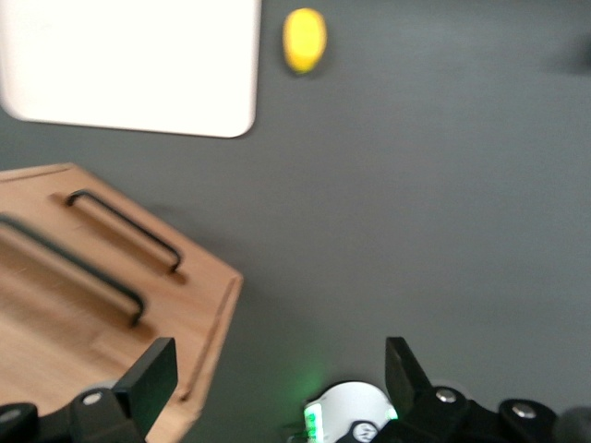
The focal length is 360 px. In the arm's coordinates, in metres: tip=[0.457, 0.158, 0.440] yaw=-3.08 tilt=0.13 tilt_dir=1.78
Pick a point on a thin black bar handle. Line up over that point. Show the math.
Thin black bar handle: at (83, 193)
Where the gripper would land: (289, 183)
Error right in the picture: about -0.275 m
Error up in the picture: about 0.013 m, after correcting for the viewing angle (in raw pixels, the point is below the landing spot)
Picture right, in the arm's axes = (cos(yaw), sin(yaw)) = (cos(-3.08), sin(-3.08)) = (-0.998, -0.062)
Picture up, in the arm's axes = (-sin(yaw), cos(yaw)) = (0.062, -0.998)
Move = error right * picture right + error up * picture up = -0.275 * (-0.998, -0.062) + 0.013 * (0.062, -0.998) = (0.275, 0.004) m
New position = tip + move = (0.457, 0.158) + (0.275, 0.004) = (0.732, 0.162) m
Length of the move = sqrt(0.275^2 + 0.004^2) = 0.275 m
Lined up to begin with (within 0.02 m)? 0.275 >= 0.02, so no
